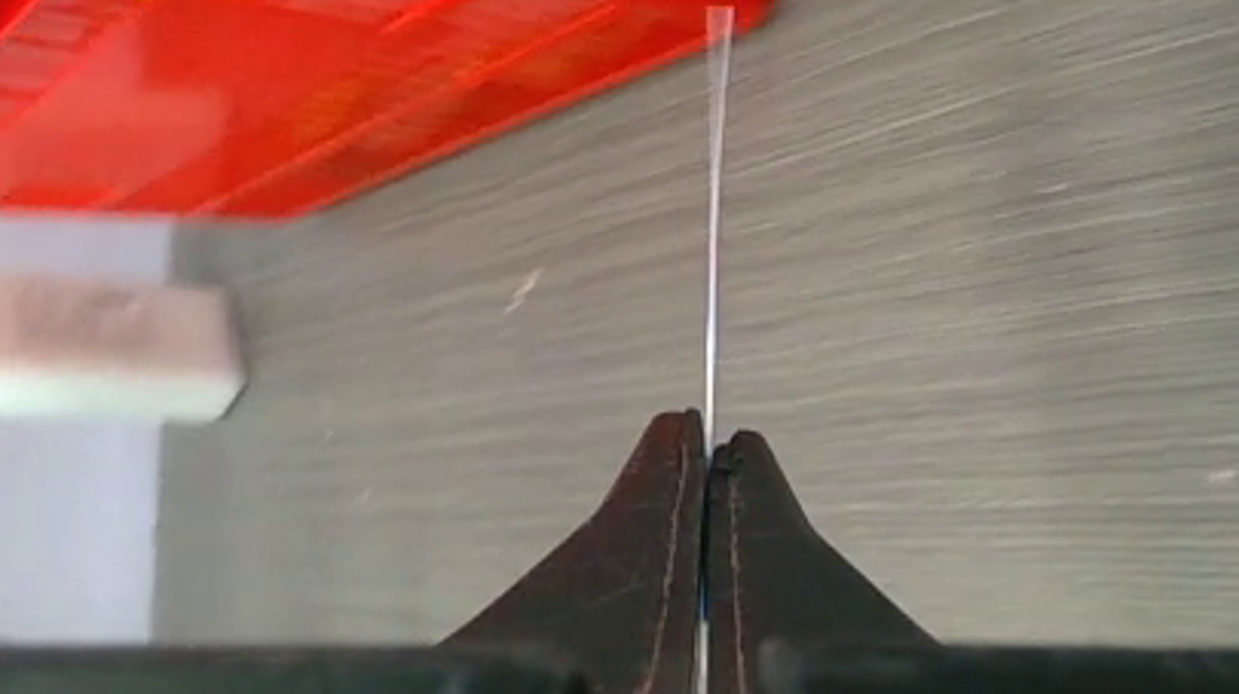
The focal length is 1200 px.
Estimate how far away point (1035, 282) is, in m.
0.338
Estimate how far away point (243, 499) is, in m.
0.697
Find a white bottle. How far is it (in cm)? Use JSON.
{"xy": [13, 347], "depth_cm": 62.6}
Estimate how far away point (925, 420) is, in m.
0.360
